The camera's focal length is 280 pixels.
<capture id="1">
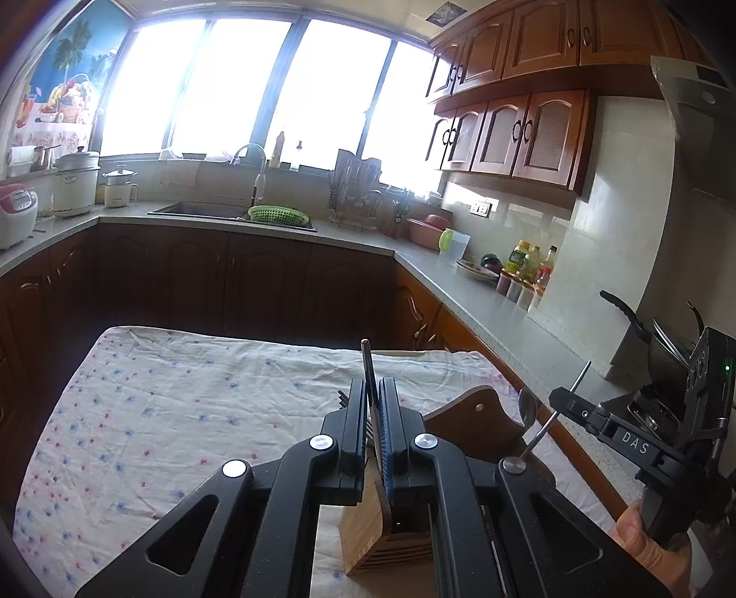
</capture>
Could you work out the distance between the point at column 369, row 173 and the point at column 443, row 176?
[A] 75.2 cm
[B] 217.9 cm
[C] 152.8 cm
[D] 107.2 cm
[A] 75.2 cm
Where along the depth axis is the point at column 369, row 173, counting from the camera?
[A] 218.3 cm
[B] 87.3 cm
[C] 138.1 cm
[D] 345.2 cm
[C] 138.1 cm
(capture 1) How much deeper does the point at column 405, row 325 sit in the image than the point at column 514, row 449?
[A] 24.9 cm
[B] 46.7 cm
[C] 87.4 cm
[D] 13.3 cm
[C] 87.4 cm
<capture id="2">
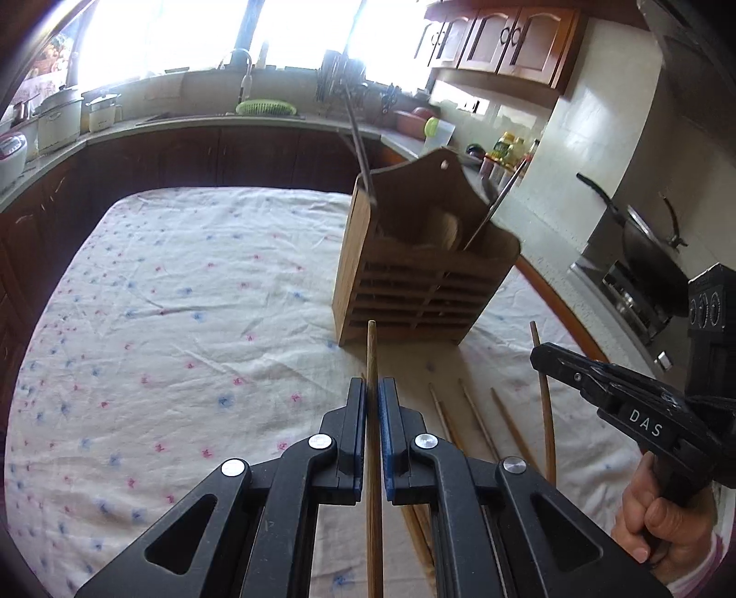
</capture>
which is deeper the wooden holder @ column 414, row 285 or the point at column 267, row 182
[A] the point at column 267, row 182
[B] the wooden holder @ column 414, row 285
[A] the point at column 267, row 182
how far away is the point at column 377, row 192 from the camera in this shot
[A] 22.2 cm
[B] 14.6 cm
[A] 22.2 cm
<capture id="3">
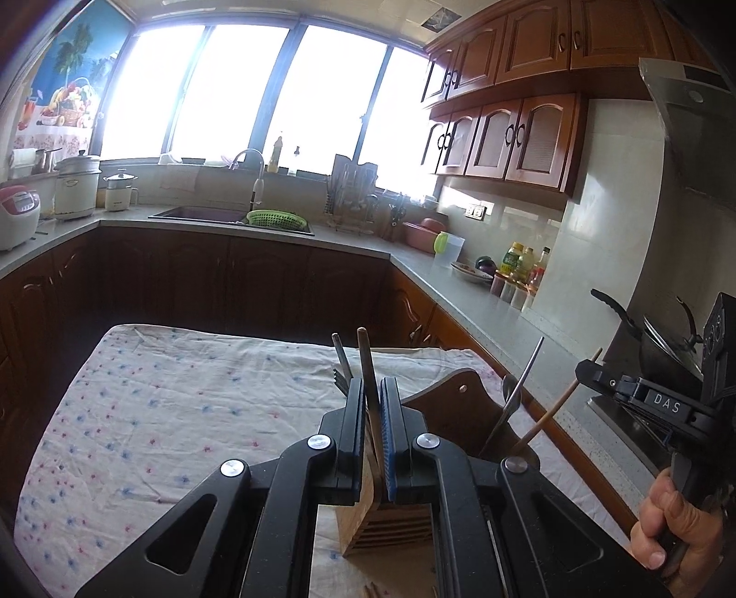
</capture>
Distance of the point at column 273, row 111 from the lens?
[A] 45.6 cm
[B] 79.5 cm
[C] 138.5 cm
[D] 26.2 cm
[C] 138.5 cm
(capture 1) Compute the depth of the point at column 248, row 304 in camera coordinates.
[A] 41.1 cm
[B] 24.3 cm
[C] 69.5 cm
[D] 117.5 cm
[D] 117.5 cm
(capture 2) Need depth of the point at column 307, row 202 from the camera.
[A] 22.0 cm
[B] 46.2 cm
[B] 46.2 cm
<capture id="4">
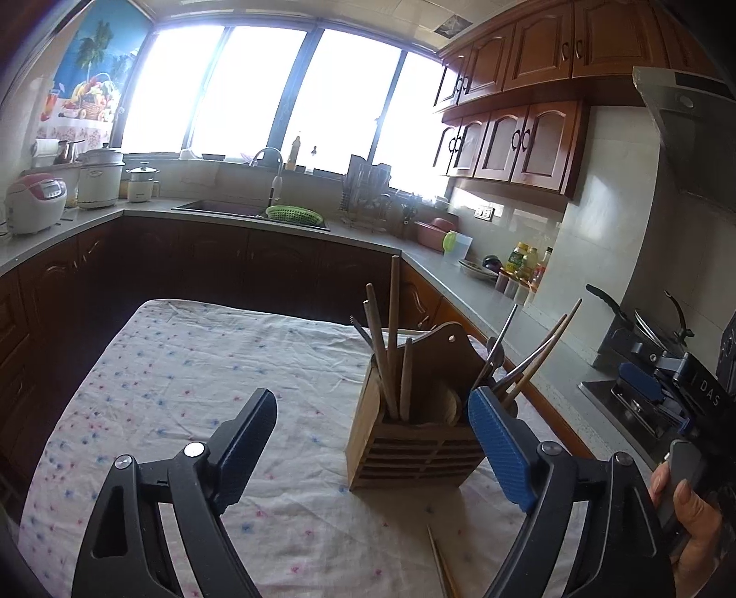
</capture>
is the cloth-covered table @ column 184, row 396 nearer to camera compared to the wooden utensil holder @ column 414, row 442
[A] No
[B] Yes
[A] No
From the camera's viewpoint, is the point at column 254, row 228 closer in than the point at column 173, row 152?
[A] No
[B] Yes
[B] Yes
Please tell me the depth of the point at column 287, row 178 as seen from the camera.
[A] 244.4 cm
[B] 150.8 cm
[B] 150.8 cm
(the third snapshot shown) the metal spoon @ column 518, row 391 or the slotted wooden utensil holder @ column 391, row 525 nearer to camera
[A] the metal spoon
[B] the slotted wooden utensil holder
[B] the slotted wooden utensil holder
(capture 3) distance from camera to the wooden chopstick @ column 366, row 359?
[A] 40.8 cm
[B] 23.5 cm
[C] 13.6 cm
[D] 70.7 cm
[C] 13.6 cm
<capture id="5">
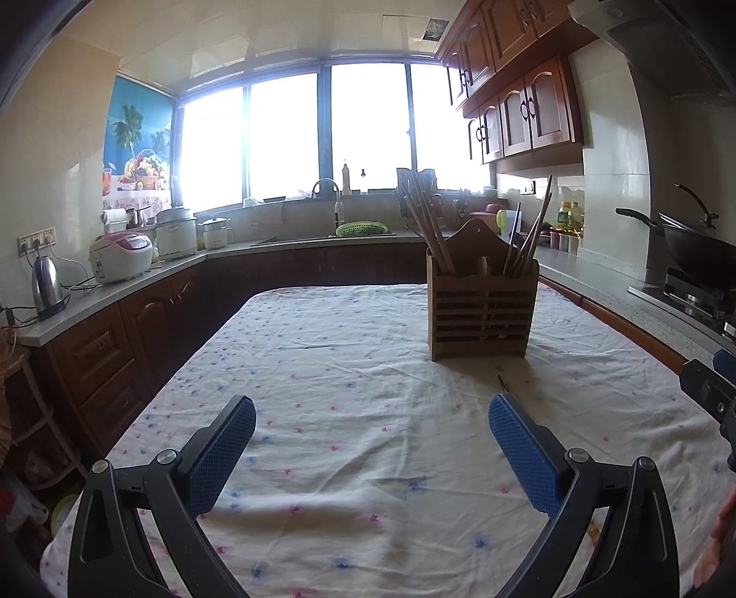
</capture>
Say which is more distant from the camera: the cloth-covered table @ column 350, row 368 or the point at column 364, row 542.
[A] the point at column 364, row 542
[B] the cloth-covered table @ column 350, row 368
[B] the cloth-covered table @ column 350, row 368
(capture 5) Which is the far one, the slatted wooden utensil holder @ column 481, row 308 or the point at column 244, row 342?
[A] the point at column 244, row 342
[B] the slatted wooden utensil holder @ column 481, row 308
[A] the point at column 244, row 342
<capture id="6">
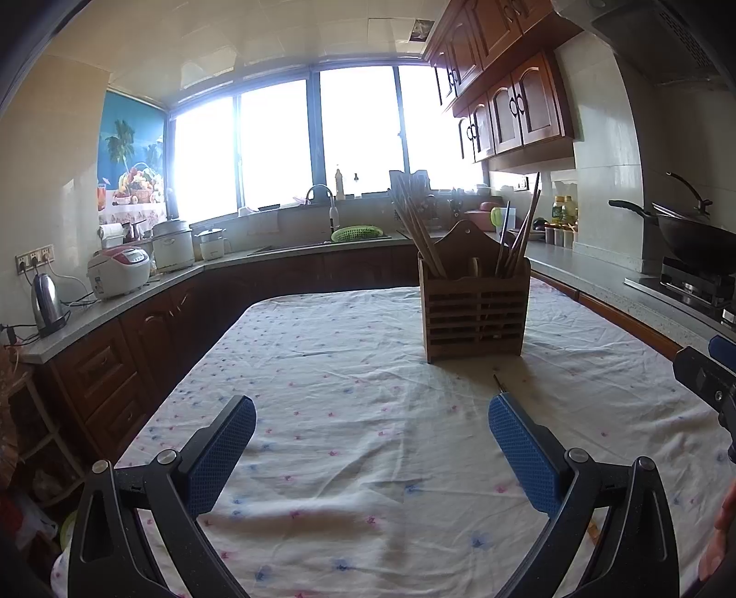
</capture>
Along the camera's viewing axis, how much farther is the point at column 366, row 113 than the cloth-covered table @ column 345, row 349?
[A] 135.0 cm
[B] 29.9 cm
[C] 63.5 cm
[A] 135.0 cm
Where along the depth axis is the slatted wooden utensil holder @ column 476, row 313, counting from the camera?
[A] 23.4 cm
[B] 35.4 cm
[B] 35.4 cm
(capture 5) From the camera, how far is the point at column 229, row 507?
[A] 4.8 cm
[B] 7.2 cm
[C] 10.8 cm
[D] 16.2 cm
[D] 16.2 cm
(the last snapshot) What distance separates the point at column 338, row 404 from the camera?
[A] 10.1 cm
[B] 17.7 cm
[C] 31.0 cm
[C] 31.0 cm
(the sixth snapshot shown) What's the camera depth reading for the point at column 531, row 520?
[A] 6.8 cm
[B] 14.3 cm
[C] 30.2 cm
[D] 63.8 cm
[B] 14.3 cm
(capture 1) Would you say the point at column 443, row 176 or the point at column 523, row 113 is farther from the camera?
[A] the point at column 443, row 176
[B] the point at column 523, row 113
[A] the point at column 443, row 176
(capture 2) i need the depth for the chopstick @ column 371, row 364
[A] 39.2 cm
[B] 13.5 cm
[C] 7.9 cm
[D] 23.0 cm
[B] 13.5 cm
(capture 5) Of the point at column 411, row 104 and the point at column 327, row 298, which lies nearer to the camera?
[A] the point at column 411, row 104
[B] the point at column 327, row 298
[B] the point at column 327, row 298
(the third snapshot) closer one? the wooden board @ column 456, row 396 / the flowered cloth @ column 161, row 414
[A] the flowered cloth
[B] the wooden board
[B] the wooden board
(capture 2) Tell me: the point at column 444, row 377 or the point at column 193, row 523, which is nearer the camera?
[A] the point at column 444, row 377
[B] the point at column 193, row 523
[B] the point at column 193, row 523
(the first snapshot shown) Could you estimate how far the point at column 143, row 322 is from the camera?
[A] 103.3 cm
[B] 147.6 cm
[A] 103.3 cm
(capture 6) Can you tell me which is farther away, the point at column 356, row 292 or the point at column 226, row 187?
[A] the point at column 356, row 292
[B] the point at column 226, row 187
[B] the point at column 226, row 187
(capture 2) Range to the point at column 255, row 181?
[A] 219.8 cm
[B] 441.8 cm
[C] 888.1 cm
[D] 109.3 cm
[D] 109.3 cm
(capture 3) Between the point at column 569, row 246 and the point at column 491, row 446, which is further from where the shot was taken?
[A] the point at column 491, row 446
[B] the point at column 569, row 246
[B] the point at column 569, row 246
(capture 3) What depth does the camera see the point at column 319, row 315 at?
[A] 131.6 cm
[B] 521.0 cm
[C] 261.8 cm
[A] 131.6 cm
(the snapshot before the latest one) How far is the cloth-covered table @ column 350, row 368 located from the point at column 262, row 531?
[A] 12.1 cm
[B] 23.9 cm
[B] 23.9 cm
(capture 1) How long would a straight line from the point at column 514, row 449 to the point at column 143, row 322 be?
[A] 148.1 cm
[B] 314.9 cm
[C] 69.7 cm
[A] 148.1 cm
